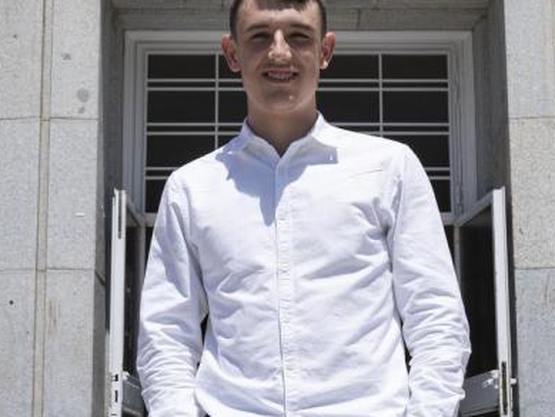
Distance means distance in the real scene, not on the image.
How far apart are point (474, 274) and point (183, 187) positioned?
5899 mm

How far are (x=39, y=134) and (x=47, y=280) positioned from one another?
83 cm

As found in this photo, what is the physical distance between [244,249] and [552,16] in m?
5.88

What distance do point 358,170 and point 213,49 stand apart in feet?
21.5

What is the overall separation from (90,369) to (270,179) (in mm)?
5257

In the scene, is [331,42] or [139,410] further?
[139,410]

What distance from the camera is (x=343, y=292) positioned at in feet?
9.09

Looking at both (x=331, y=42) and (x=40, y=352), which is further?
(x=40, y=352)

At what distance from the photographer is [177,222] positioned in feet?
9.74

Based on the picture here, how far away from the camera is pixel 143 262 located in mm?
8956

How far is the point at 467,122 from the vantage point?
9136 mm

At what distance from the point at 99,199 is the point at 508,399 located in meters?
2.53

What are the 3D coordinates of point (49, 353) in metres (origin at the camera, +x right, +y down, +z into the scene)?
(-1.25, 0.79, 8.03)

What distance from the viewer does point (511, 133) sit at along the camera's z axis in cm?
824

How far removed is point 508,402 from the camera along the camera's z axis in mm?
7886

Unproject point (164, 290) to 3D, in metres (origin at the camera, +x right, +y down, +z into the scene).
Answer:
(-0.23, 0.16, 2.95)

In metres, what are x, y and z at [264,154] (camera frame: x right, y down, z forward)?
(-0.03, -0.11, 2.98)

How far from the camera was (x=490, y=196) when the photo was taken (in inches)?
321

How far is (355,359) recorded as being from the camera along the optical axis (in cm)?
272

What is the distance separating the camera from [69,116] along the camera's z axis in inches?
325
